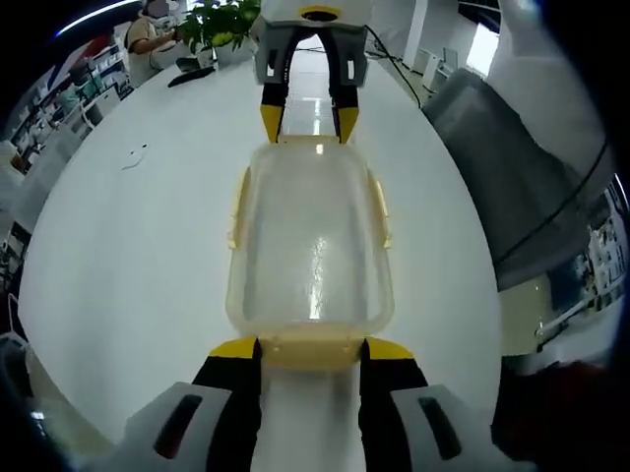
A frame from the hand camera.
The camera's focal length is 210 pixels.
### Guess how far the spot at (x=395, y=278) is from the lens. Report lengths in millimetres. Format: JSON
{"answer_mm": 194}

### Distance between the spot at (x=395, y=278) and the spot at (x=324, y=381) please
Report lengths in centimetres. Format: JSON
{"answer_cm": 11.8}

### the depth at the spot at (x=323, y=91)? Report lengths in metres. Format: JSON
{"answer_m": 0.363}

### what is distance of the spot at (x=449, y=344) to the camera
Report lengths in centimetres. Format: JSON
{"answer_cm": 16.5}

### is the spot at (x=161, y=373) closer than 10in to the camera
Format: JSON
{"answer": true}

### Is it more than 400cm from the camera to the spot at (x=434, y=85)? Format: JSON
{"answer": false}

